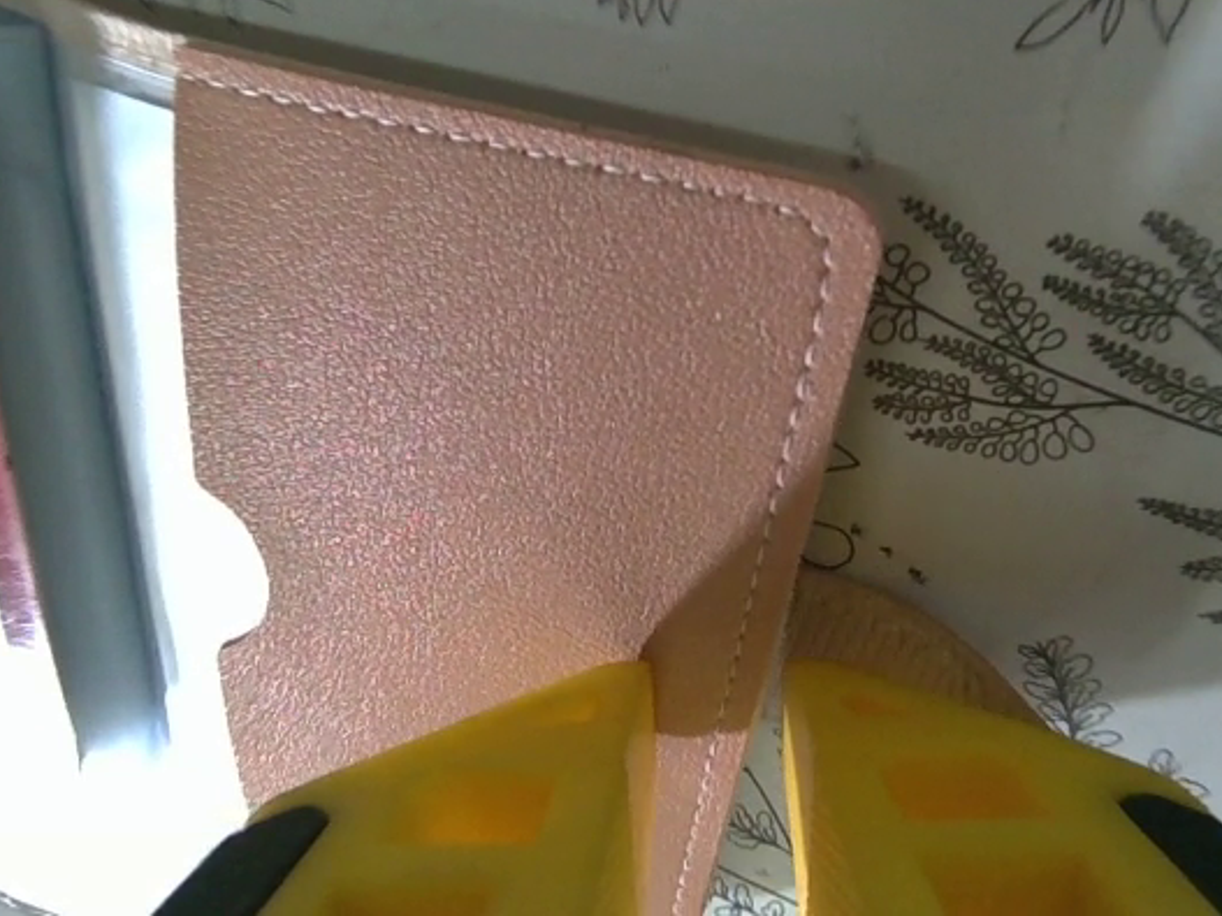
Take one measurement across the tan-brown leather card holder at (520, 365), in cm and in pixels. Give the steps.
True span ≈ 6.0 cm
Opposite edges: (196, 430), (796, 561)
Span in the image = √((796 - 196)² + (561 - 430)²) = 614 px
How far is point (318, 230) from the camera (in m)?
0.078
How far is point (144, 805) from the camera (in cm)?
13.4
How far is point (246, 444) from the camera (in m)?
0.089
